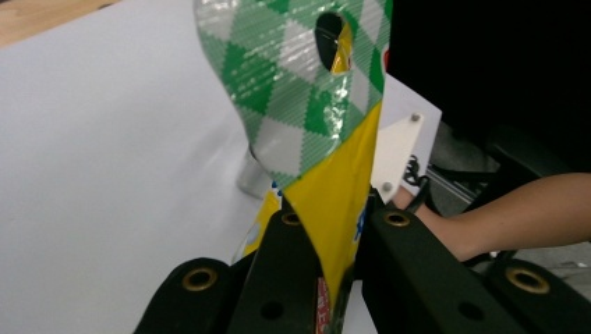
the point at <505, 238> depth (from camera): 0.323 m
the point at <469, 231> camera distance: 0.316 m
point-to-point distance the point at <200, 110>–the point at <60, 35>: 0.185 m
